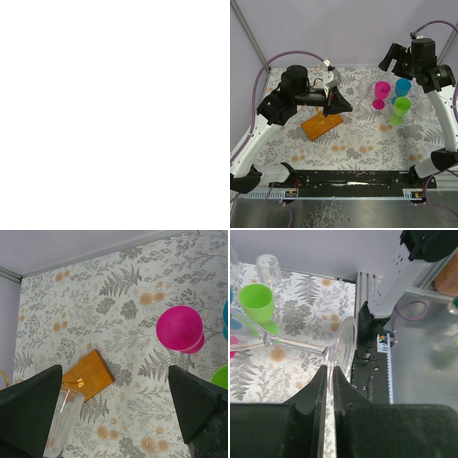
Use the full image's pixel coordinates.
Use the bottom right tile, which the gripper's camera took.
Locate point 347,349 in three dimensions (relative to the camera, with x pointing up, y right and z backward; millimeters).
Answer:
(-5, 3, -171)

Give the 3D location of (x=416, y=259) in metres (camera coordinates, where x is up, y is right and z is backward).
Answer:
(0.160, 0.138, -0.358)

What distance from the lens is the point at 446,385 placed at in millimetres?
641

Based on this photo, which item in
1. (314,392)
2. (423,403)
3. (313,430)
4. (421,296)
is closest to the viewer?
(313,430)

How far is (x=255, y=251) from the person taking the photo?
2.441ft

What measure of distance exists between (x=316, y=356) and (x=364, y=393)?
18.9 cm

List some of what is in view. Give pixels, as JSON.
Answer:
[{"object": "clear wine glass", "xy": [295, 344]}]

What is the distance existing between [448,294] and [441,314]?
126mm

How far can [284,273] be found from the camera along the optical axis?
73.2cm

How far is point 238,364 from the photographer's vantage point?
20.84 inches

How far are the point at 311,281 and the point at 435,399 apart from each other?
62.1cm

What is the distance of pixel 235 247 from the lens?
28.63 inches

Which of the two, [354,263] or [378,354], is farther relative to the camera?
[354,263]

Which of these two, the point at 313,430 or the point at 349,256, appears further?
the point at 349,256

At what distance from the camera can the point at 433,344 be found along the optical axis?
2.339 feet

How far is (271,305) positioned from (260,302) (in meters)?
0.062

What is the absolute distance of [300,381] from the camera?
546 millimetres

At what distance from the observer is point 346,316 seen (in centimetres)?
69.3
